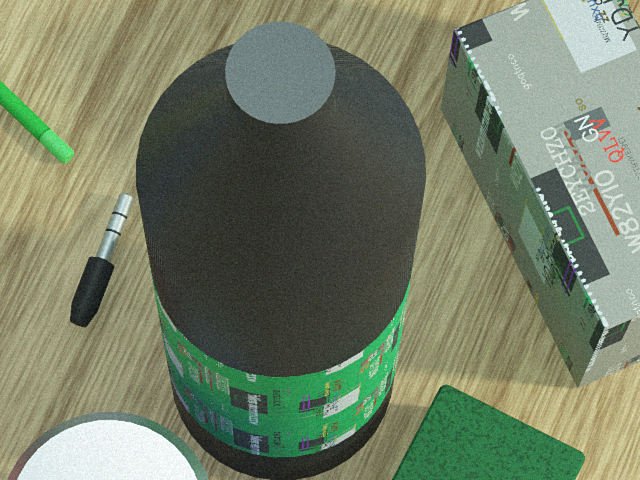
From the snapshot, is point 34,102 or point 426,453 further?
point 34,102

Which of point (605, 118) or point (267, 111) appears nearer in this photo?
point (267, 111)

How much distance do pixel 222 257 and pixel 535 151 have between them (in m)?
0.218

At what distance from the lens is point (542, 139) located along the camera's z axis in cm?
89.7

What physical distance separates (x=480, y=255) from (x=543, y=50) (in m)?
0.101

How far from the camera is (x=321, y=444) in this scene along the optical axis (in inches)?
35.21

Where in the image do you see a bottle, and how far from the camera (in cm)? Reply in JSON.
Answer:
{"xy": [281, 247], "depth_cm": 70.2}

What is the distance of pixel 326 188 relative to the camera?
691 mm

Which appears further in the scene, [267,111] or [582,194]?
[582,194]

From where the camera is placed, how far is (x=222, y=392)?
831mm

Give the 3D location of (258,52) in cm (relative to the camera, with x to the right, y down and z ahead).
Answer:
(-1.7, -5.1, 66.1)

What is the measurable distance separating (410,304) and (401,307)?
15.7cm

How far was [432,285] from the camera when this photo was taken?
38.04 inches

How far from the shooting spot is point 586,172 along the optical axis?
0.893 metres

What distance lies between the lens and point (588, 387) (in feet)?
3.130

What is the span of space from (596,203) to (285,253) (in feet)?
0.713

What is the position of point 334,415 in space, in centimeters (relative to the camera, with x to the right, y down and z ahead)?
(0.5, 6.2, 85.9)

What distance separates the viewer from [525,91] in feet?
2.963
